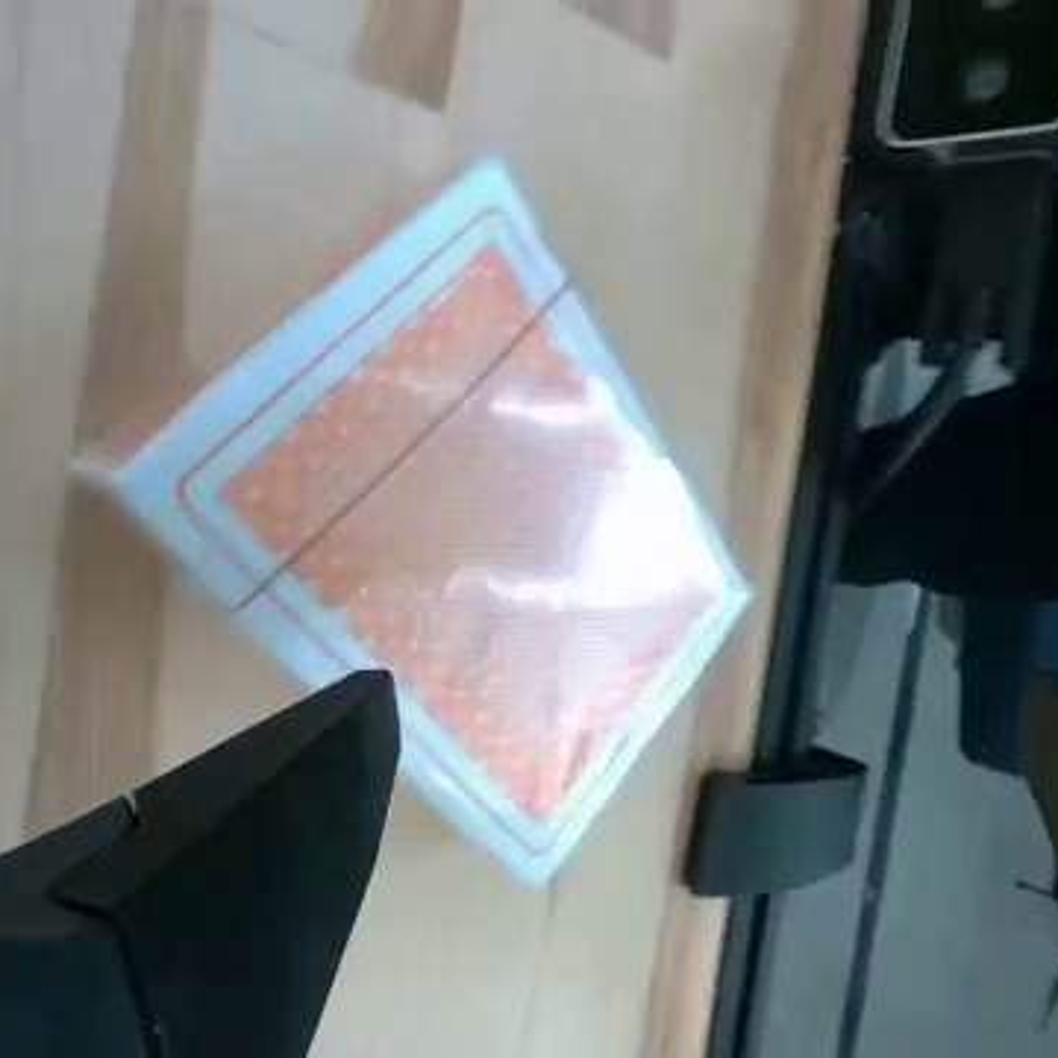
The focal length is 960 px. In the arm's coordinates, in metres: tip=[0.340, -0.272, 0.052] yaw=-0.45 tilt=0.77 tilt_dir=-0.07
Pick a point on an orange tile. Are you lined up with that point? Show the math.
Orange tile: pixel (436, 515)
Spot straight below the gripper: (494, 644)
Error right in the picture ~ -0.010 m
Error up in the picture ~ 0.020 m
Picture right, in the arm's axes = (cos(yaw), sin(yaw)) = (cos(-0.45), sin(-0.45)) = (0.900, -0.435)
Picture up, in the arm's axes = (-sin(yaw), cos(yaw)) = (0.435, 0.900)
Move = error right * picture right + error up * picture up = -0.010 * (0.900, -0.435) + 0.020 * (0.435, 0.900) = (0.000, 0.022) m
New position = tip + move = (0.340, -0.272) + (0.000, 0.022) = (0.340, -0.250) m
Length of the move = sqrt(0.000**2 + 0.022**2) = 0.022 m
Lined up (within 0.02 m)? 0.022 >= 0.02, so no
